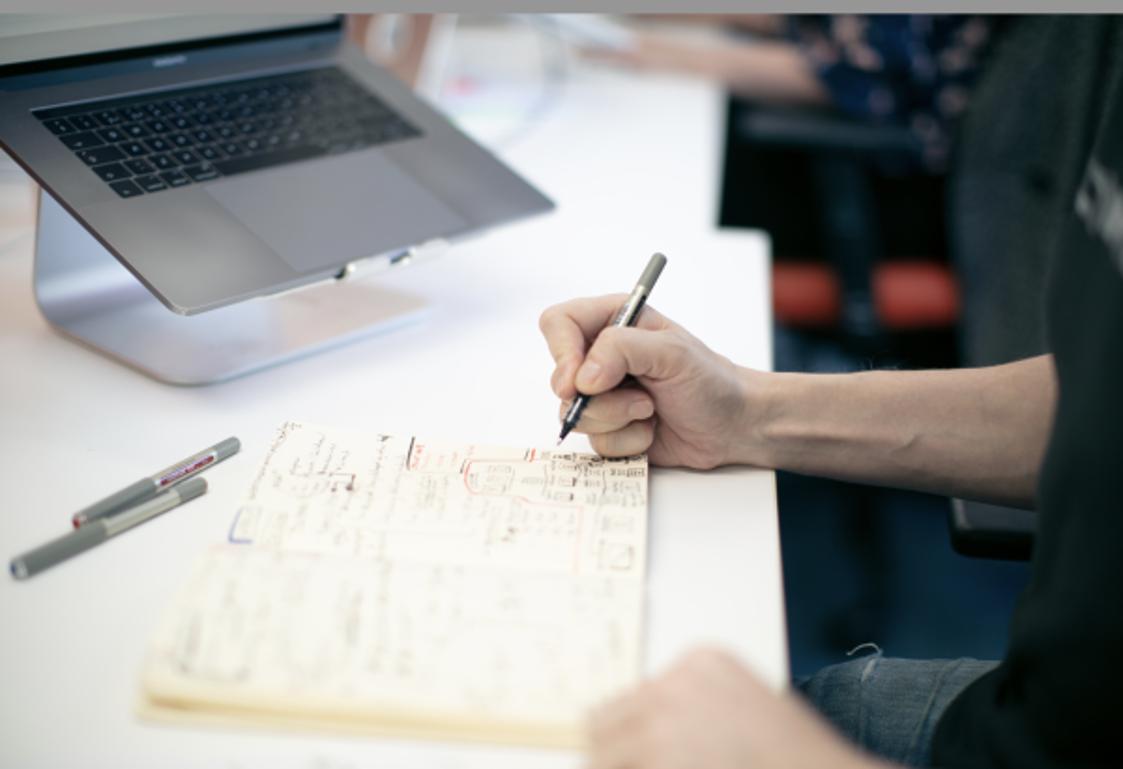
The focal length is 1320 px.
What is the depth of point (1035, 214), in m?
1.176
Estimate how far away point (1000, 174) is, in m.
1.237
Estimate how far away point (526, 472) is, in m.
0.800
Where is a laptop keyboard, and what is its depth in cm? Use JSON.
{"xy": [223, 130], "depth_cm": 95.0}
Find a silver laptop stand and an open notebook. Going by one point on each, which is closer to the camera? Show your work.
Silver laptop stand: pixel (193, 339), depth ~ 92.7 cm
Open notebook: pixel (414, 592), depth ~ 71.0 cm
Comparison: 71.0 < 92.7
Closer: open notebook
